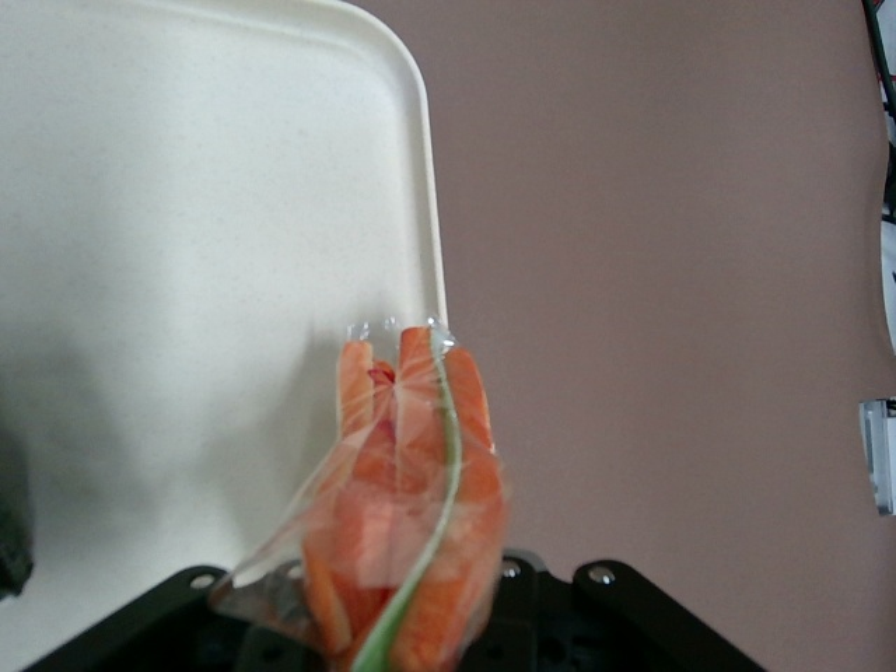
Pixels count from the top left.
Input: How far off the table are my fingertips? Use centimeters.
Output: 5.6
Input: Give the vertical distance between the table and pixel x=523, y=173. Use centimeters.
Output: 0.0
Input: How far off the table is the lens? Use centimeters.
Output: 20.0
